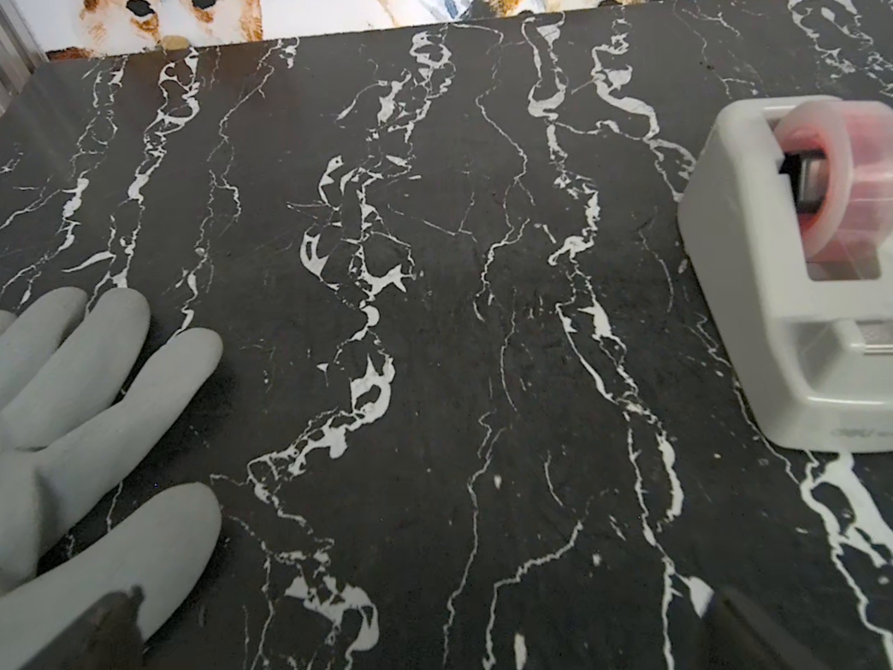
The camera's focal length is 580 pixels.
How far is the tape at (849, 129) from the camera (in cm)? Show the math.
Actual size ≈ 4.8 cm
Edges: (832, 100), (871, 254)
Size in pixels = √((871 - 832)² + (254 - 100)²) = 159 px
Depth = focal length × actual size / size in pixels = 580 × 4.8 / 159 = 17.5 cm
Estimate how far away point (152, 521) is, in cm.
16.8
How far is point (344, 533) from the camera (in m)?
0.184
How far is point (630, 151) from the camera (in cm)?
28.5
